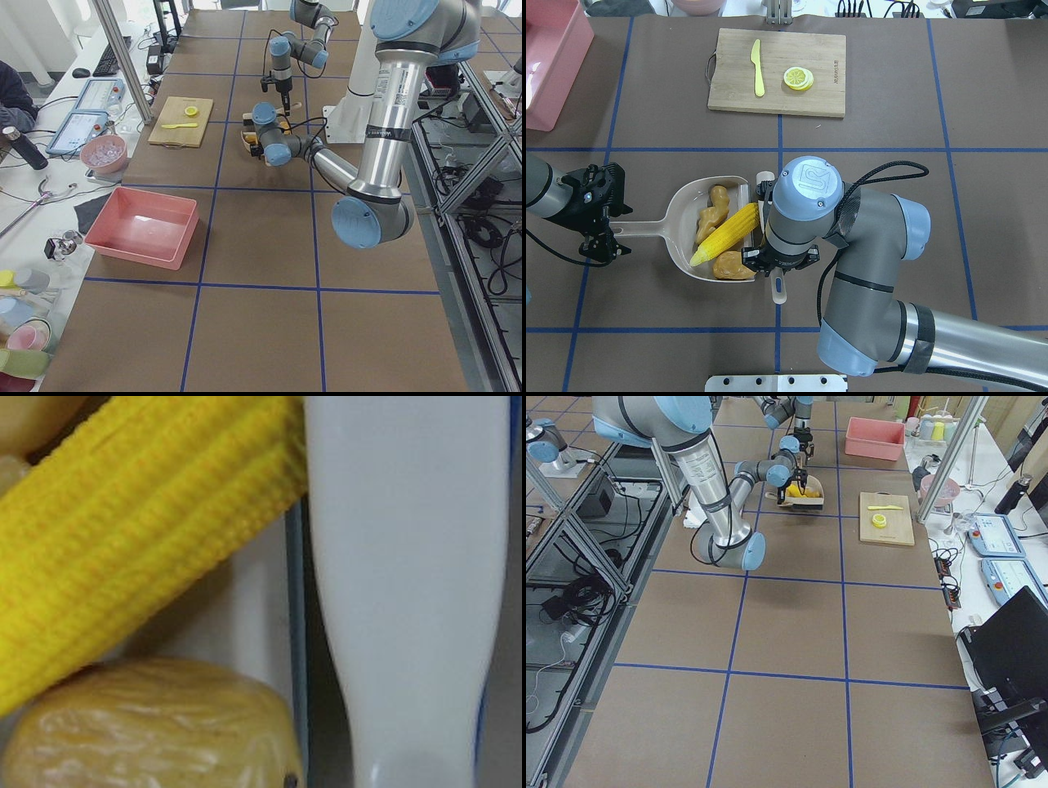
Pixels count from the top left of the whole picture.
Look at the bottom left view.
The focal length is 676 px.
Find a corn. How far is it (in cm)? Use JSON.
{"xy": [101, 576], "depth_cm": 17.3}
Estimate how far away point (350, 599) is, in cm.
11.2
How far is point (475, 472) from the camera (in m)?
0.109
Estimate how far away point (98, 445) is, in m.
0.168
